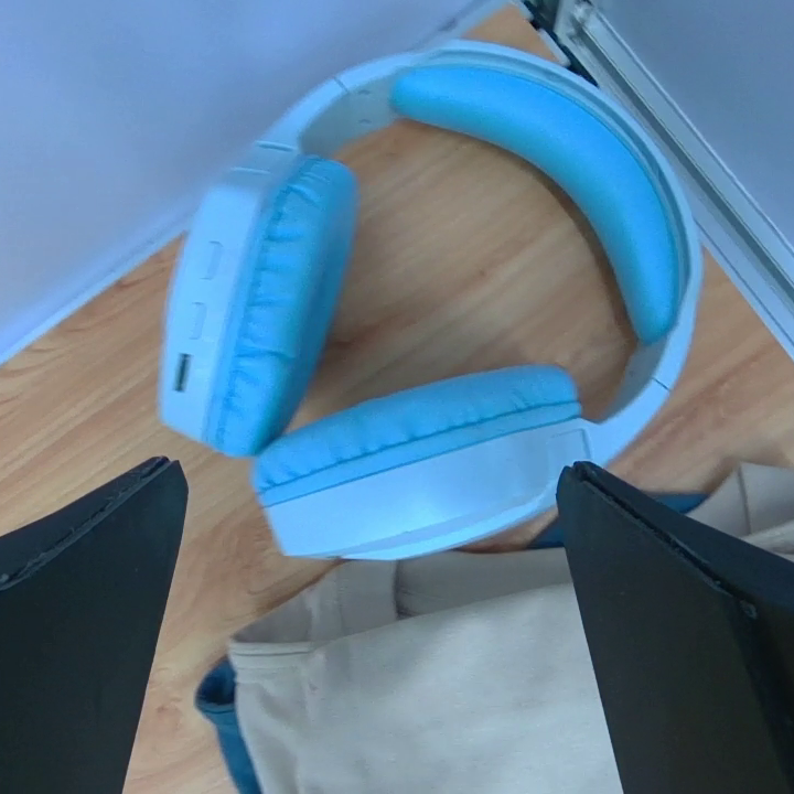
- How far to the side of the end effector does the light blue headphones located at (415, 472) lie?
- To line the gripper up with the light blue headphones, it needs to move 1.5 cm right.
- gripper pushed 3 cm where it points... still short of the light blue headphones? (Y/N)
- Y.
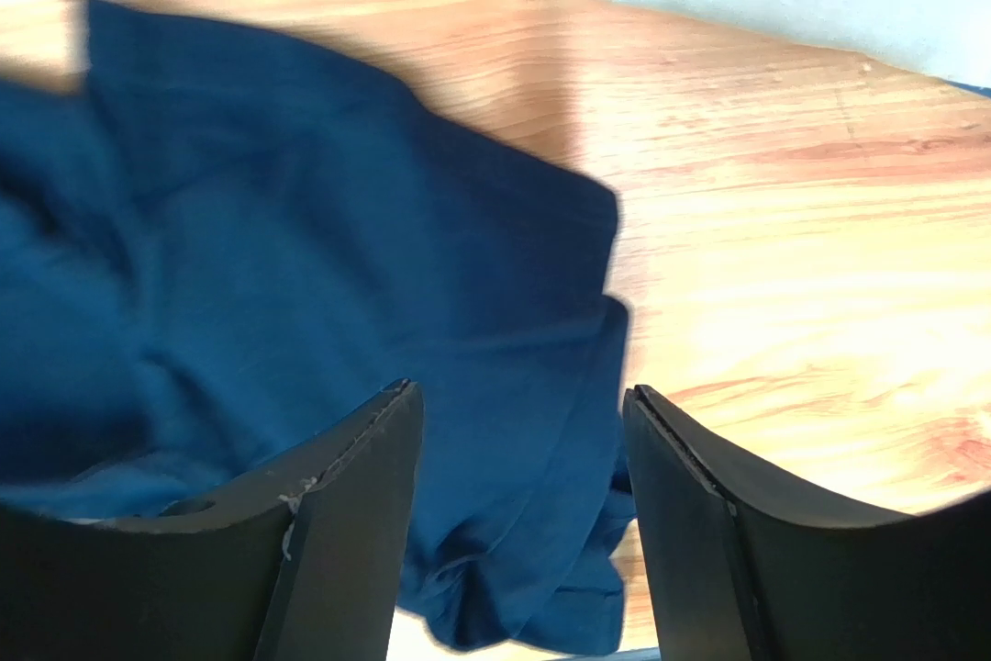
- How far to the side of the end effector does the navy cloth located at (246, 244) lie?
- To line the gripper up with the navy cloth located at (246, 244), it needs to move 9.8 cm left.
- gripper pushed 20 cm where it points... still short of the navy cloth located at (246, 244)? (Y/N)
- N.
